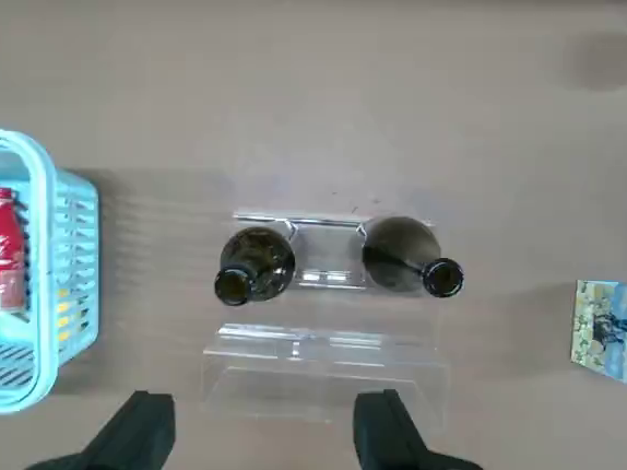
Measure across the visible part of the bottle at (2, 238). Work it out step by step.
Actual span ≈ 17.7 cm
Edges: (0, 188), (5, 310)
Span in pixels = √((5 − 0)² + (310 − 188)²) = 122 px
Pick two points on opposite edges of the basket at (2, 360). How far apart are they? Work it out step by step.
Actual span ≈ 30.9 cm
Edges: (20, 133), (20, 409)
Span in pixels = 409 − 133 = 276 px
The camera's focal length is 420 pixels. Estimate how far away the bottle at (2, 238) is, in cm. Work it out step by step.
Depth = focal length × actual span / span in pixels = 420 × 17.7 / 122 = 60.9 cm
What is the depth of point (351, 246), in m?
0.621
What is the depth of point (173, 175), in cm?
62.6
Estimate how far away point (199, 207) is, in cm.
62.8
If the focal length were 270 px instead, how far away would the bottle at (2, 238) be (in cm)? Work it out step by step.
Depth = focal length × actual span / span in pixels = 270 × 17.7 / 122 = 39.2 cm
